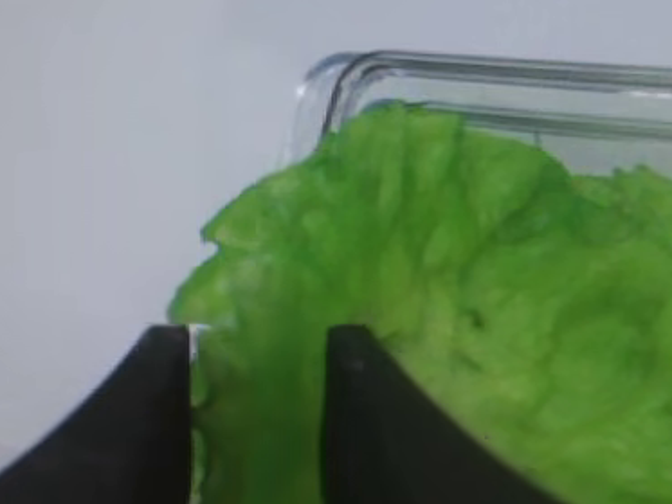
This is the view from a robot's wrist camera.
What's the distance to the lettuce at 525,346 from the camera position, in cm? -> 17 centimeters
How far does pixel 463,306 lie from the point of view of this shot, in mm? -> 173 millimeters
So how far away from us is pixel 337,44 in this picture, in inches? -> 10 inches
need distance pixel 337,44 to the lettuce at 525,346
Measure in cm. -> 12 centimeters
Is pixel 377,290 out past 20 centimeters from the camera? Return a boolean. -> False
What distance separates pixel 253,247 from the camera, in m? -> 0.14 meters
